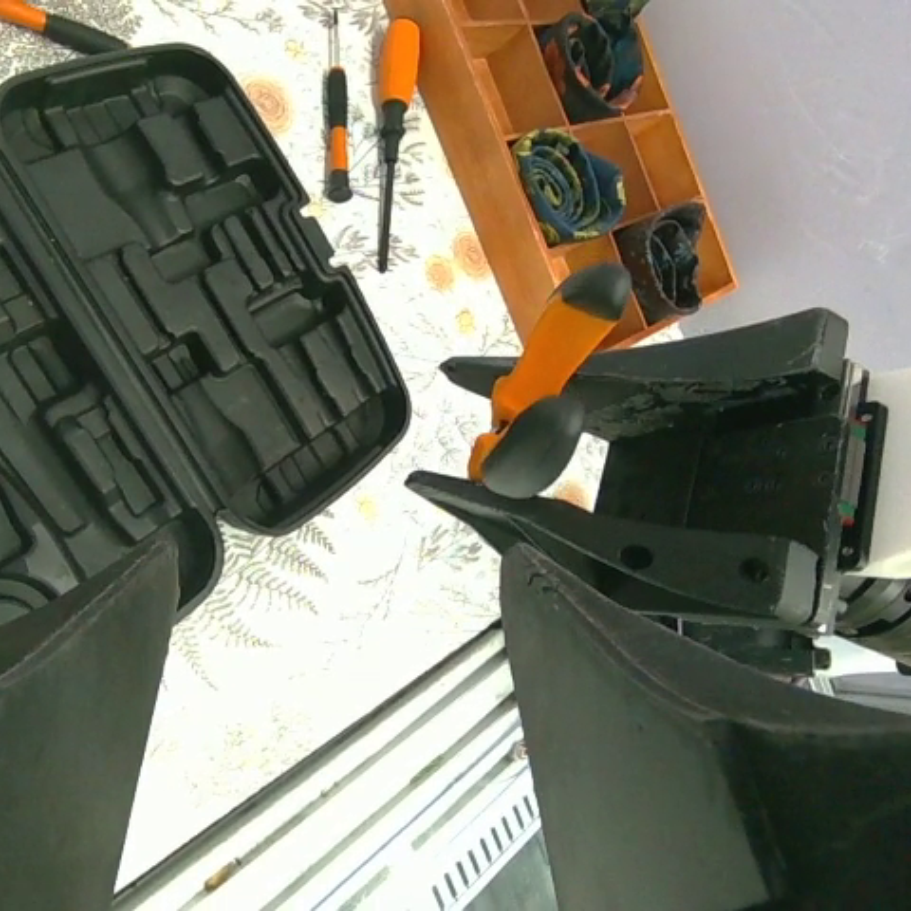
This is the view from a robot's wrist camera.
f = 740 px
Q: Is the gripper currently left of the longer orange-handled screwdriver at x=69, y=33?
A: No.
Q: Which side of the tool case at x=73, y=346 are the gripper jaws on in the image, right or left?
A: Right.
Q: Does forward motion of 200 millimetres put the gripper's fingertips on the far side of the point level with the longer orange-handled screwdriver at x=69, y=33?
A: No.
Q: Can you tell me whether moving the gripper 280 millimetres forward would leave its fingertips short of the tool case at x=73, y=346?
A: No.
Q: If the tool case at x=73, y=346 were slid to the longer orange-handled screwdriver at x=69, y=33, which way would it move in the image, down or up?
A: Up.
